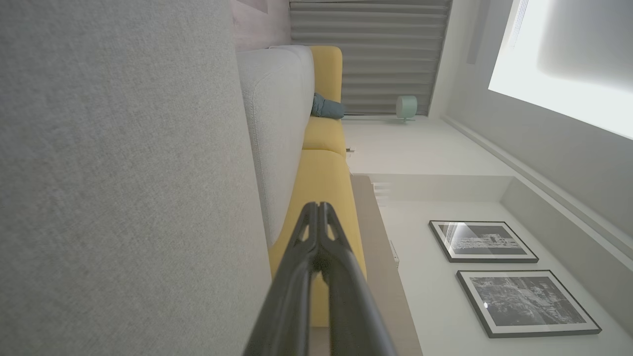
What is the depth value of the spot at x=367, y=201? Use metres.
Around 1.749 metres.
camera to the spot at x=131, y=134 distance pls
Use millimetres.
It's about 157 millimetres away.
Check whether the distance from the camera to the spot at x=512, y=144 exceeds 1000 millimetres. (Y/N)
Y.
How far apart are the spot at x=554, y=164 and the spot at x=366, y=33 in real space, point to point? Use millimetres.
I get 2676 millimetres.
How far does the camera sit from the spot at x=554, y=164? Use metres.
Depth: 1.914 metres.
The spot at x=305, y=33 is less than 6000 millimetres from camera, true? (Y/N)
Y.
